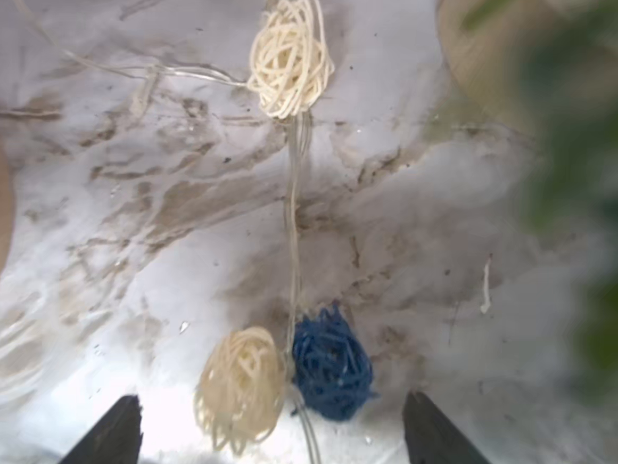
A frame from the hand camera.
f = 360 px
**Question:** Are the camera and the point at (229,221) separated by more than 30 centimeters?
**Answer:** No.

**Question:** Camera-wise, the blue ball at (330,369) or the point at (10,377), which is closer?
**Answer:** The blue ball at (330,369).

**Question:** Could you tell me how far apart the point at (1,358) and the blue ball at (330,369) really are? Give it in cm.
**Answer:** 13.6 centimeters.

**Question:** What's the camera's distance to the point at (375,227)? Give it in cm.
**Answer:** 13.4 centimeters.

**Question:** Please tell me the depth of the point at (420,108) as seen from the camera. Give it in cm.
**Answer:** 13.5 centimeters.

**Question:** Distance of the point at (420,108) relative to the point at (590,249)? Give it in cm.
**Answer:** 7.1 centimeters.

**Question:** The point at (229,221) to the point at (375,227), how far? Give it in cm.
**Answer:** 5.5 centimeters.

